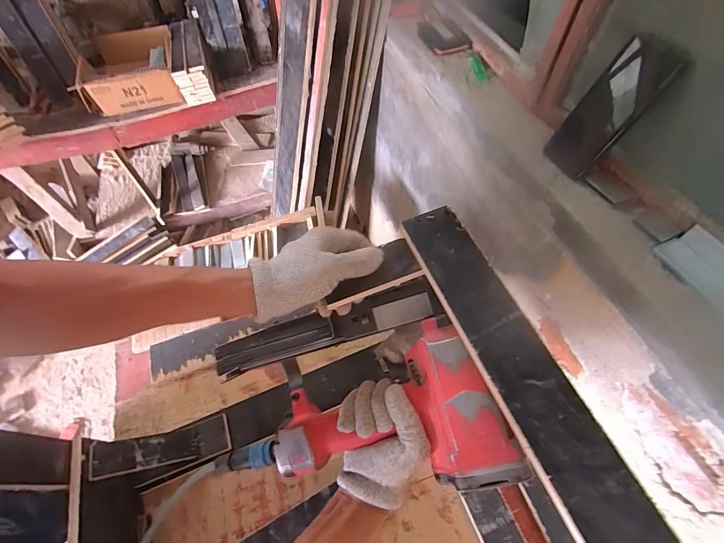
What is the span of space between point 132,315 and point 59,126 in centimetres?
132.1

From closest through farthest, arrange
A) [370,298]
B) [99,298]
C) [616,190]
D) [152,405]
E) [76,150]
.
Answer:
[99,298], [370,298], [616,190], [152,405], [76,150]

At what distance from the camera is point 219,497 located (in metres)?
0.604

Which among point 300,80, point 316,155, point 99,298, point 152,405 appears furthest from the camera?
point 316,155

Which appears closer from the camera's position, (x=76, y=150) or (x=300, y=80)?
(x=300, y=80)

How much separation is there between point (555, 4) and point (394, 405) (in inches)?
23.51

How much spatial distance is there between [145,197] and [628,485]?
1853 millimetres

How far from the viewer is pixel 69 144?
4.024 feet

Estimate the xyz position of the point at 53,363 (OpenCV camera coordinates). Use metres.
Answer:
(-1.245, 0.372, 1.405)

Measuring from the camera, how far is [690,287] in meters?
0.401

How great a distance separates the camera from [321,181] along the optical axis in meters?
1.108

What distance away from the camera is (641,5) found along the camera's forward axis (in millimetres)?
408

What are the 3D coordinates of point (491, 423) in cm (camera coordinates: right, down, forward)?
(12.1, 14.2, 32.5)

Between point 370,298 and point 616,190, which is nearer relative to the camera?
point 370,298

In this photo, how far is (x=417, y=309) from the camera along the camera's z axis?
1.278 ft

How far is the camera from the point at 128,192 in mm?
1756

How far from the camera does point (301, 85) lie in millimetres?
895

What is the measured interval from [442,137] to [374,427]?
58.6cm

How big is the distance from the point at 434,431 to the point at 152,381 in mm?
629

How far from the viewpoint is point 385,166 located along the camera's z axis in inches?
42.48

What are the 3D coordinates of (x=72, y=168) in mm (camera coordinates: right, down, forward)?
(-1473, -527, 1772)

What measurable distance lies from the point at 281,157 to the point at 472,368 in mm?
1008

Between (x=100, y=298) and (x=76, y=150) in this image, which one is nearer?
(x=100, y=298)
